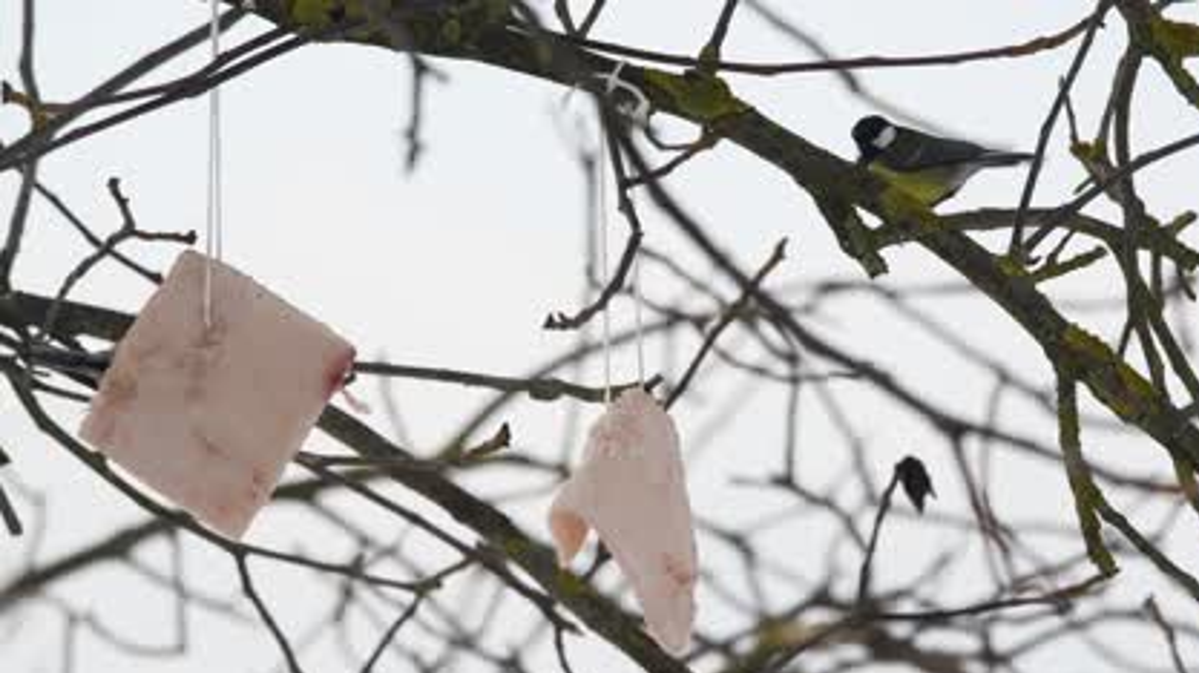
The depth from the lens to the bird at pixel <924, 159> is 2.13 meters.
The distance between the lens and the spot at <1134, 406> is 1.26 meters.
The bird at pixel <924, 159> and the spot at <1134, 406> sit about 0.89 meters from each other.
